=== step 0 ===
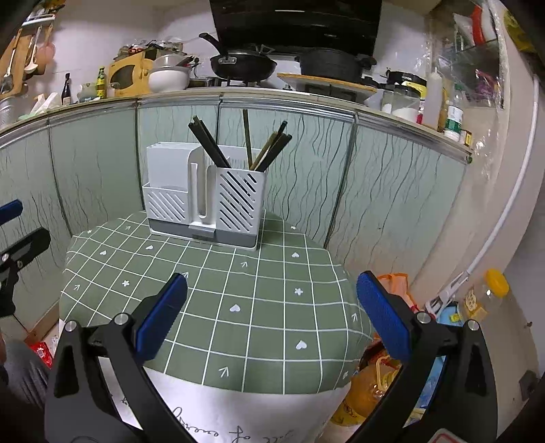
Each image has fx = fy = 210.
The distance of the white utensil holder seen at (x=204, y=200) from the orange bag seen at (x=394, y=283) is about 26.5 in.
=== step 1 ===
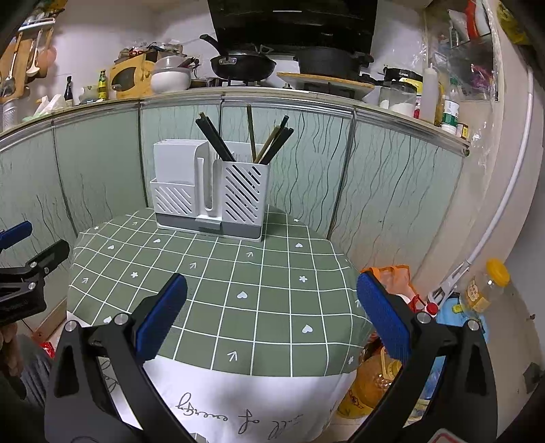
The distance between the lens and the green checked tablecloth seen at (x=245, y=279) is 13.2 in.
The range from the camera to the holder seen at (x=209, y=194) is 15.2 in.
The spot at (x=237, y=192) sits 14.8 in from the camera.
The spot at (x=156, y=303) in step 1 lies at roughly 3.1 in from the camera.
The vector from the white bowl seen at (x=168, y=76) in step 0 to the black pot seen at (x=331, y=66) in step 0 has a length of 26.0 in.
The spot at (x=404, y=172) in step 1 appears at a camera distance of 22.4 in.
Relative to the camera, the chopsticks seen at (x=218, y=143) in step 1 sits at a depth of 12.6 in.
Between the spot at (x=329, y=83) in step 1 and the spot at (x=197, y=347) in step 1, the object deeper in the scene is the spot at (x=329, y=83) in step 1.
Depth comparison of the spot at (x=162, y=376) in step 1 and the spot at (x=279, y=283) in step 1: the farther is the spot at (x=279, y=283) in step 1.
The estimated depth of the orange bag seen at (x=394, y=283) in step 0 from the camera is 24.6 in.
